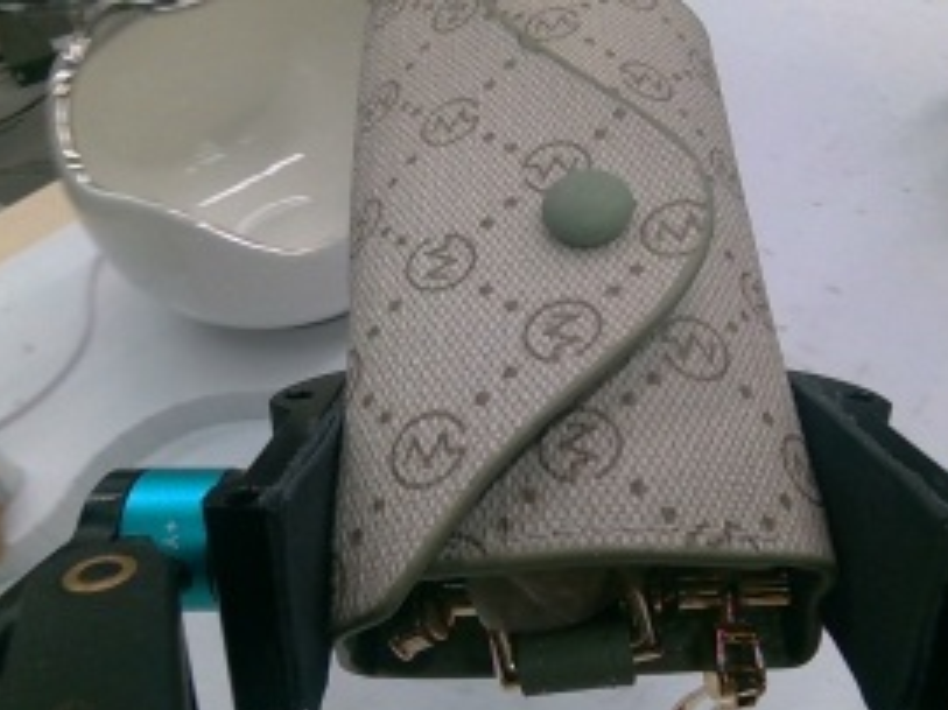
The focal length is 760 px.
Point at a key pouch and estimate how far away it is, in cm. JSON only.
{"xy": [582, 515], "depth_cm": 8.0}
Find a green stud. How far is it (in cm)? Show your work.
Pixel: (589, 208)
Endpoints: (543, 208), (634, 208)
Size in pixels = 634 - 543 = 91 px
Physical size ≈ 1.1 cm
Depth = focal length · physical size / size in pixels = 760 · 1.1 / 91 = 9.2 cm
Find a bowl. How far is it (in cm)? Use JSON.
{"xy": [201, 89], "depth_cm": 28.9}
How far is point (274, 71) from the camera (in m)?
0.306
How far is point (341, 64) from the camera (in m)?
0.300
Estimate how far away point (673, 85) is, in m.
0.116
